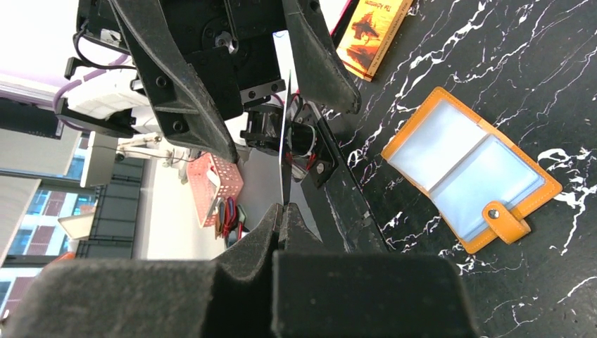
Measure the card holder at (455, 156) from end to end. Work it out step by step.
True span ≈ 15.7 cm
Opposite edges: (406, 123), (529, 231)
Span in the image = √((529 - 406)² + (231 - 123)²) = 164 px
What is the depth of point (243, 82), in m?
0.232
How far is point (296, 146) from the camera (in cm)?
58.1
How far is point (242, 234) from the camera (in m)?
0.820
